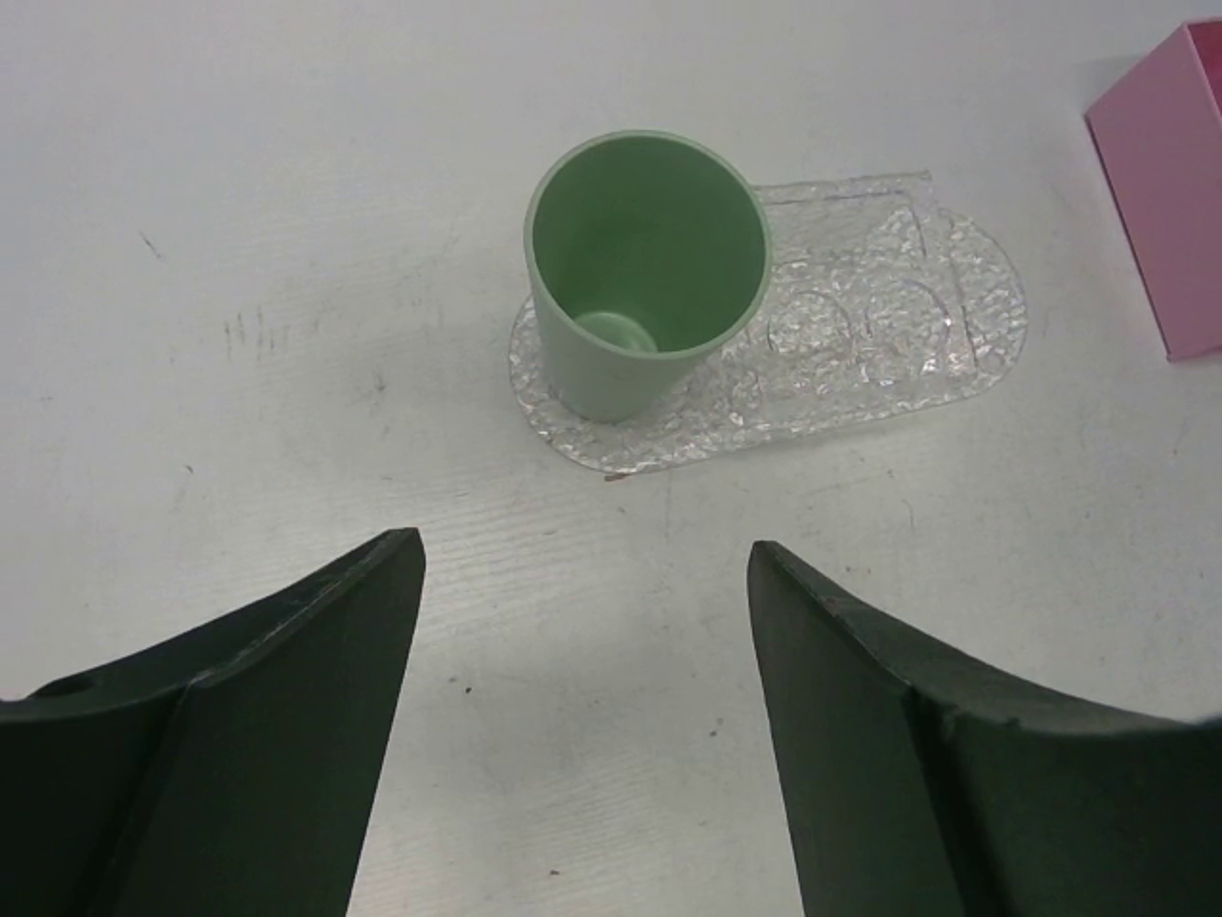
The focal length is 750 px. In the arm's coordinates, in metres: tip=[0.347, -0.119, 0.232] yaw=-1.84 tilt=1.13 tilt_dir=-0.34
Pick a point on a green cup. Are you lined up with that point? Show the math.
Green cup: at (646, 230)
Going straight down, the gripper lands at: (535, 608)
Offset right in the picture ≈ 0.039 m
Offset up in the picture ≈ 0.153 m
Picture right, in the arm's axes = (cos(yaw), sin(yaw)) = (cos(-1.84), sin(-1.84)) = (-0.266, -0.964)
Picture up, in the arm's axes = (-sin(yaw), cos(yaw)) = (0.964, -0.266)
Move = offset right · picture right + offset up · picture up = 0.039 · (-0.266, -0.964) + 0.153 · (0.964, -0.266) = (0.137, -0.078) m
Target = tip + move = (0.347, -0.119) + (0.137, -0.078) = (0.484, -0.197) m
Length of the move = √(0.137² + (-0.078)²) = 0.158 m
Lined up (within 0.02 m)? 0.158 ≥ 0.02, so no
